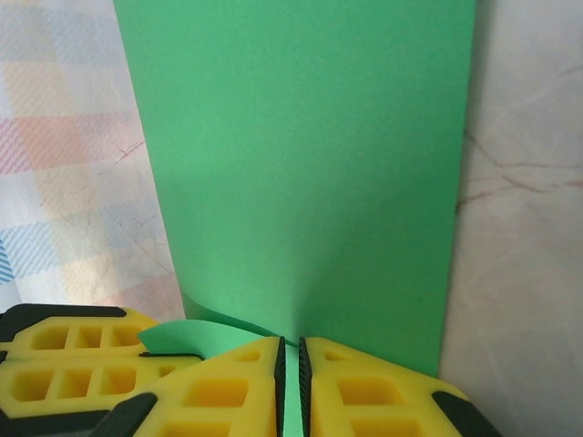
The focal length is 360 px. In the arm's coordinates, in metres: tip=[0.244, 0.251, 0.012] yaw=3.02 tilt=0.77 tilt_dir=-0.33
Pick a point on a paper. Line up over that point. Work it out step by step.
Paper: pixel (301, 164)
Going straight down, the gripper lands at: (299, 350)
Error right in the image ≈ 0.002 m
Error up in the image ≈ 0.050 m
Image right, in the arm's axes = (cos(yaw), sin(yaw)) = (cos(3.02), sin(3.02)) = (-0.993, 0.121)
Image up, in the arm's axes = (-sin(yaw), cos(yaw)) = (-0.121, -0.993)
Move = error right · image right + error up · image up = 0.002 · (-0.993, 0.121) + 0.050 · (-0.121, -0.993) = (-0.008, -0.049) m
Target = tip + move = (0.244, 0.251) + (-0.008, -0.049) = (0.236, 0.202) m
Distance to move = √((-0.008)² + (-0.049)²) = 0.050 m
Lined up already (within 0.02 m)? 0.050 ≥ 0.02, so no
